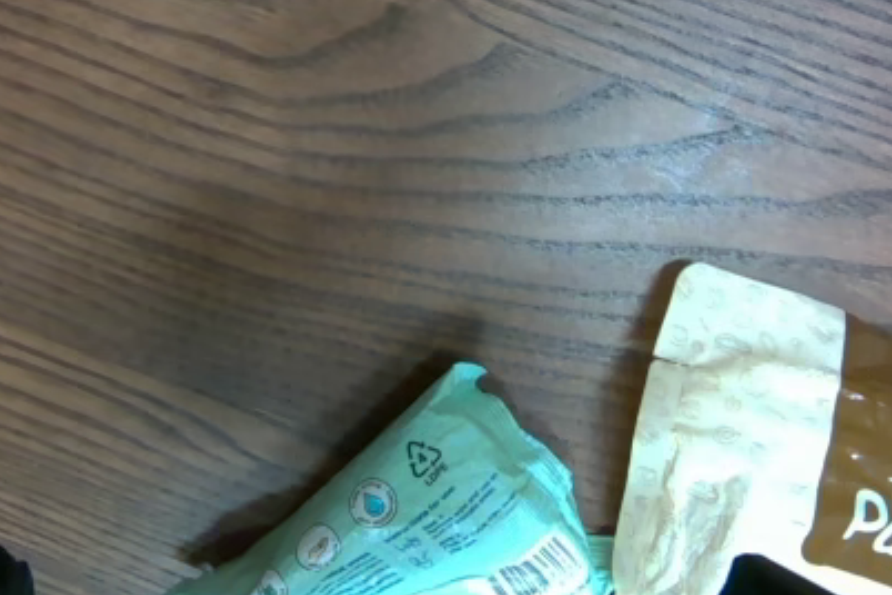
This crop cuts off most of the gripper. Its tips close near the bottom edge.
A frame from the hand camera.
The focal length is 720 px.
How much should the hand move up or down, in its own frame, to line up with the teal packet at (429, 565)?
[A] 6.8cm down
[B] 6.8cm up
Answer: A
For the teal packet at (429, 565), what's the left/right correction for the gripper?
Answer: 1.8cm to the right.
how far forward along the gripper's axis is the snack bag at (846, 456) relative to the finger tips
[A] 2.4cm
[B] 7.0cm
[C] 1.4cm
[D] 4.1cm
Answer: B
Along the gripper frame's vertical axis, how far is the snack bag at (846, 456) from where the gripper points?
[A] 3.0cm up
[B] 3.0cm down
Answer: B
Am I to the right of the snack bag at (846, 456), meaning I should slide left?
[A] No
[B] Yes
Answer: A
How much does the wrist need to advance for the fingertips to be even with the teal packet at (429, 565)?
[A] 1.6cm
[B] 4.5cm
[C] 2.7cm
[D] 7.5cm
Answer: D
